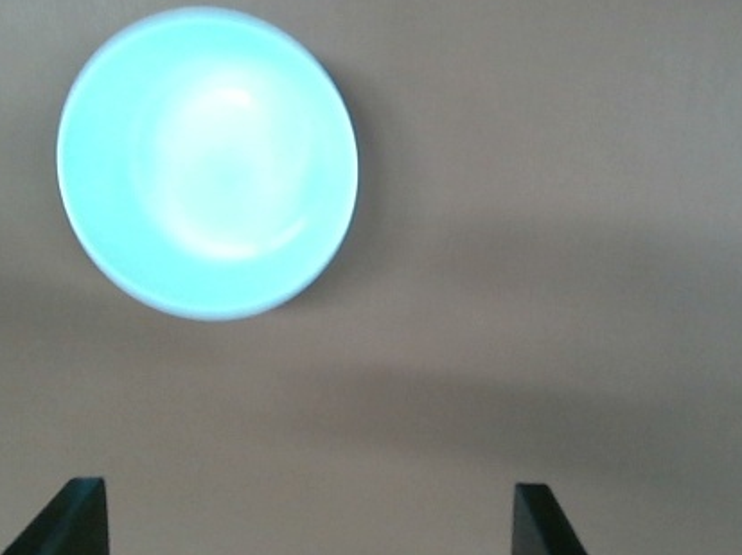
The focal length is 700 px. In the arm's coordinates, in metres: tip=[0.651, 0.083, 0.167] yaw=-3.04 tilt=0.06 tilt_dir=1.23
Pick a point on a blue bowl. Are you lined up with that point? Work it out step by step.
Blue bowl: pixel (207, 151)
Spot straight below the gripper: (344, 314)
Gap right in the image: about -0.057 m
Gap up in the image: about 0.076 m
Image right, in the arm's axes = (cos(yaw), sin(yaw)) = (cos(-3.04), sin(-3.04)) = (-0.995, -0.101)
Image up, in the arm's axes = (-sin(yaw), cos(yaw)) = (0.101, -0.995)
Move = gap right * image right + gap up * image up = -0.057 * (-0.995, -0.101) + 0.076 * (0.101, -0.995) = (0.064, -0.070) m
Target = tip + move = (0.651, 0.083) + (0.064, -0.070) = (0.715, 0.013) m
Length of the move = sqrt(0.064^2 + (-0.070)^2) = 0.095 m
Lined up (within 0.02 m)? 0.095 >= 0.02, so no
